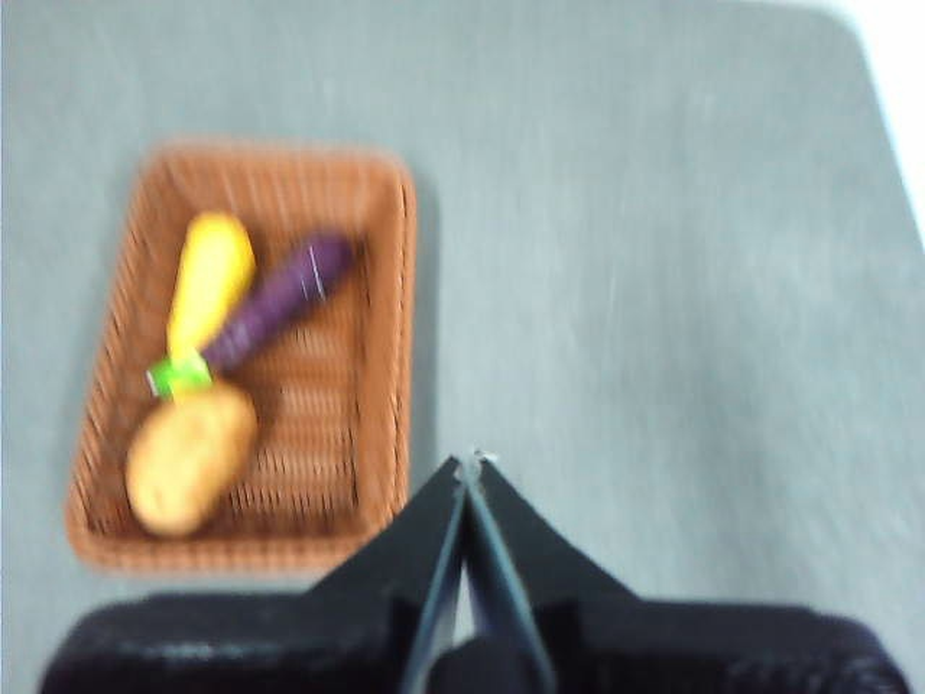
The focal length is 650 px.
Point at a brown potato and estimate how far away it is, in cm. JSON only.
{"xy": [190, 460], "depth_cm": 39.0}
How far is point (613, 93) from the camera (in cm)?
65.2
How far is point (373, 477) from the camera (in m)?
0.437
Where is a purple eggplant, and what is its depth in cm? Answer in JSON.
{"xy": [273, 310], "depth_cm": 44.1}
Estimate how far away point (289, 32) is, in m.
0.631
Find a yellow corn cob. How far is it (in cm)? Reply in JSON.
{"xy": [210, 284], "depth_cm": 44.9}
